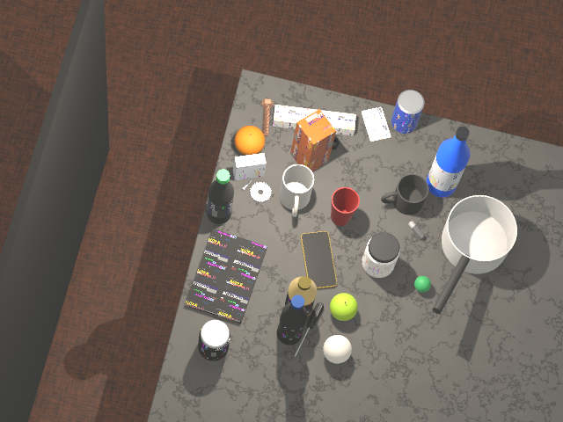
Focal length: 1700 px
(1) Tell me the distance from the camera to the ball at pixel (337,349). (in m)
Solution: 3.95 m
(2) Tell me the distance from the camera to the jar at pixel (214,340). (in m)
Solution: 3.89 m
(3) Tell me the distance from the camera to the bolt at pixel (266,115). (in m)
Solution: 4.22 m
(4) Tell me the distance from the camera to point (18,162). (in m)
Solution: 4.92 m
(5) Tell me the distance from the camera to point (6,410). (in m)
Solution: 4.19 m
